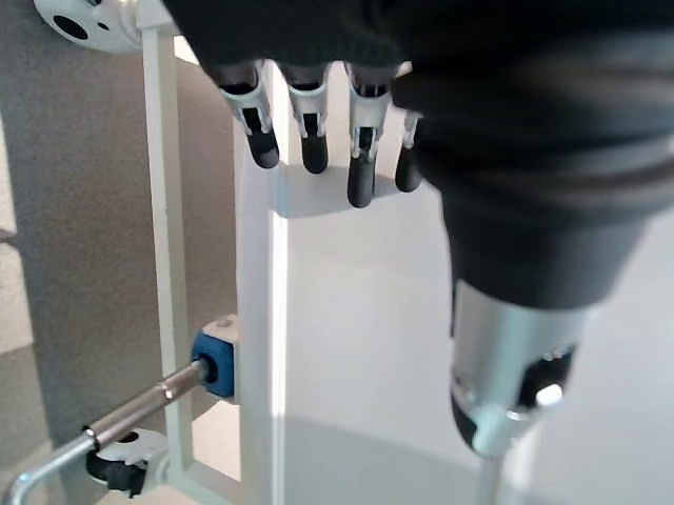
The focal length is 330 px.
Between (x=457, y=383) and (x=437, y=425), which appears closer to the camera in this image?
(x=457, y=383)

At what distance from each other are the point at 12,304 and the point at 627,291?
62.0 cm

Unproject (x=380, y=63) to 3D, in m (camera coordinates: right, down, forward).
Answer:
(0.008, -0.045, 0.071)

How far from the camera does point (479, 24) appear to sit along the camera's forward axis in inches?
1.71

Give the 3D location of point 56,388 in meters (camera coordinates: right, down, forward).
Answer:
(-0.424, 0.171, 0.485)

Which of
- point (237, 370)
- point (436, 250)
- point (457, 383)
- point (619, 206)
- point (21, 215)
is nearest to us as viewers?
point (619, 206)

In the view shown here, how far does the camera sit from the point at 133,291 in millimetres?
573

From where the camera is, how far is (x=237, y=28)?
65 mm

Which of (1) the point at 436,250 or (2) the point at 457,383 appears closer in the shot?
(2) the point at 457,383

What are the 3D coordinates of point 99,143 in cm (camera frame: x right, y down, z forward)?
(-37.5, -19.8, 50.5)

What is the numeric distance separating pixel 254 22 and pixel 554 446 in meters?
0.177

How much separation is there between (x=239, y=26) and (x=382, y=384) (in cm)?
15.2

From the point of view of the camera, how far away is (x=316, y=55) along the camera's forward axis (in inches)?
2.63

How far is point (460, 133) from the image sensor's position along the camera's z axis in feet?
0.171

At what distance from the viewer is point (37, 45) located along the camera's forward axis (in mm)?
423

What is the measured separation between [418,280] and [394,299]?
1.5 centimetres

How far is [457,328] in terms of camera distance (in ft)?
0.238

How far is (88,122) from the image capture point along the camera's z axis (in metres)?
0.489

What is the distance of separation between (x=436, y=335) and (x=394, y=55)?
4.68 inches

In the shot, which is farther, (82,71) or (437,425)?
(82,71)

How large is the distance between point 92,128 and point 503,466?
64.3 centimetres

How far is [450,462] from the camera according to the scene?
6.13 inches

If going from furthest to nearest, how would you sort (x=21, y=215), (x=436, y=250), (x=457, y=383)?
(x=21, y=215), (x=436, y=250), (x=457, y=383)
